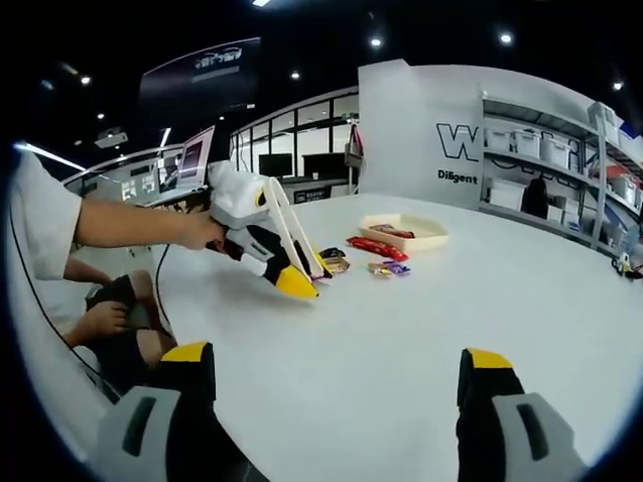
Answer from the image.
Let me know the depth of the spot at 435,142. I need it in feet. 7.2
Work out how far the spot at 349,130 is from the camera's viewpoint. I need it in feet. 10.9
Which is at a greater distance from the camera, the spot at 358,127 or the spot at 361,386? spot at 358,127
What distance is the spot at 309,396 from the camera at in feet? 0.4
